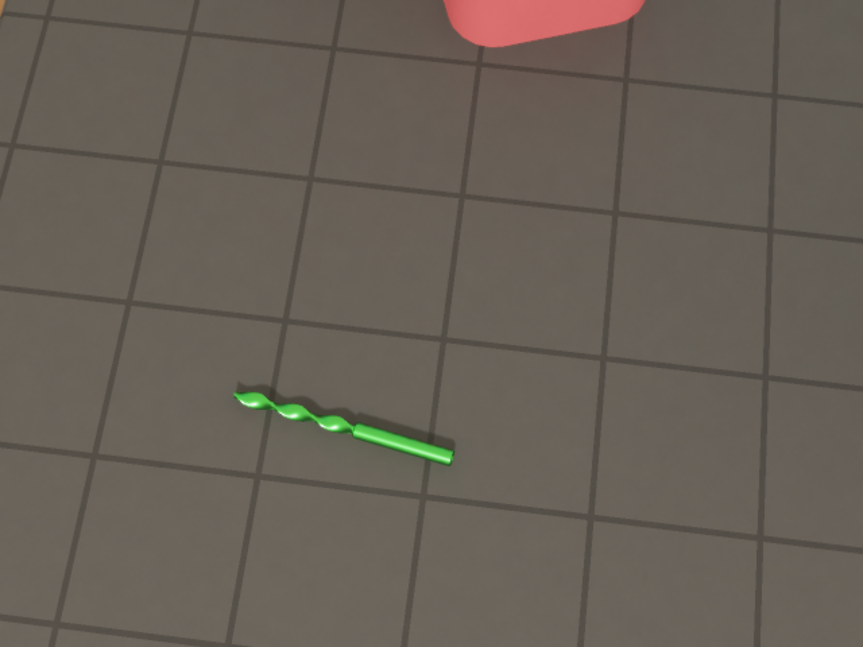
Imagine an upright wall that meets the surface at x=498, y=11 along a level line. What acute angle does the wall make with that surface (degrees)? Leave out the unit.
0
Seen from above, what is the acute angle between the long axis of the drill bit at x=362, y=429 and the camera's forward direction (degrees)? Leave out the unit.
73
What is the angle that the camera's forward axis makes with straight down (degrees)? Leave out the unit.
20
